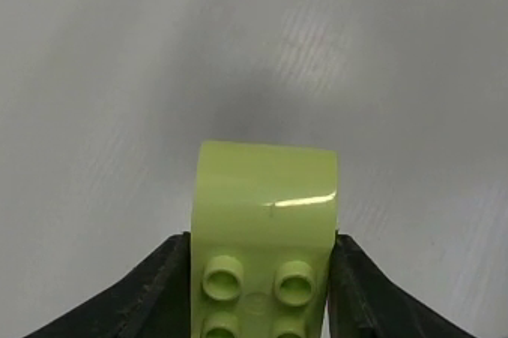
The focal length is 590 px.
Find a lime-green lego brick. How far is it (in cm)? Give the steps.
Pixel: (266, 200)
Opposite edges: (191, 244), (330, 255)
Span in pixels = √((330 - 191)² + (255 - 244)²) = 139 px
Actual span ≈ 3.0 cm
Distance from the camera = focal length × actual span / span in pixels = 590 × 3.0 / 139 = 12.7 cm
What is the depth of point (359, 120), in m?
0.407
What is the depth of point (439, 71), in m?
0.423
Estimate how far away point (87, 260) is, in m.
0.366
